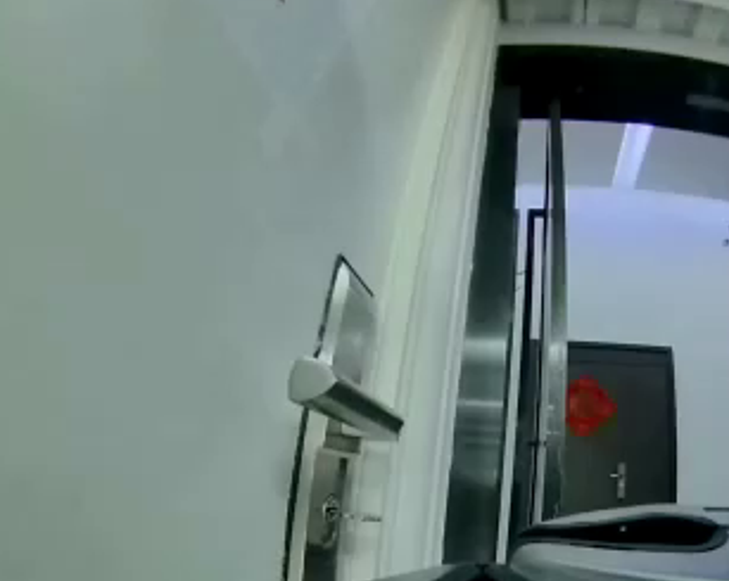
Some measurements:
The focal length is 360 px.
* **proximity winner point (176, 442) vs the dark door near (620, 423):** point (176, 442)
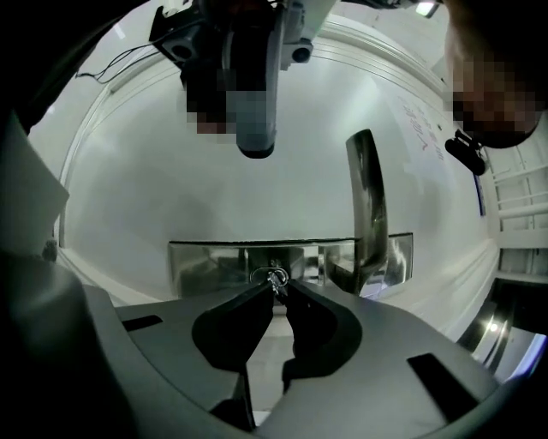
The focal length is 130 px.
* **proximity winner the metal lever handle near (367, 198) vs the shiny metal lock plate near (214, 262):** the metal lever handle
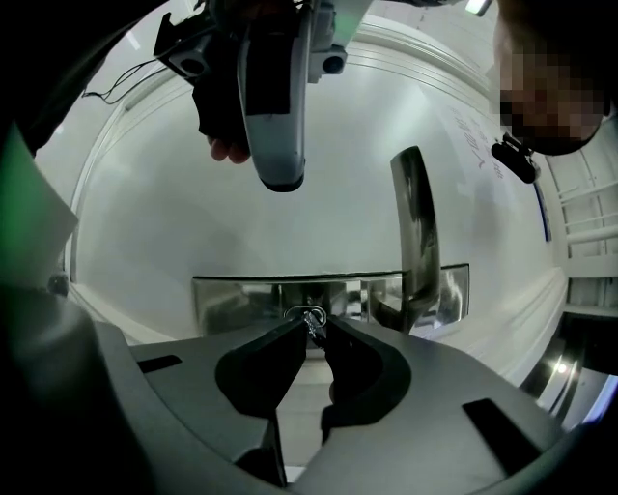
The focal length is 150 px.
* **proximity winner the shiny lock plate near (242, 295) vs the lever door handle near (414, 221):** the lever door handle
